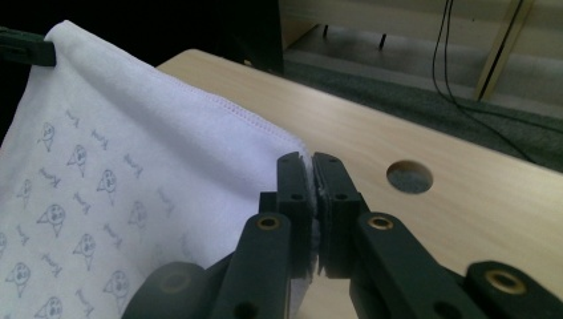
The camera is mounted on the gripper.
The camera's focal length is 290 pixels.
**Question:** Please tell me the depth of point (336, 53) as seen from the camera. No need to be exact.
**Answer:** ~183 centimeters

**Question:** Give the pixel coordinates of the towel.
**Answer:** (133, 165)

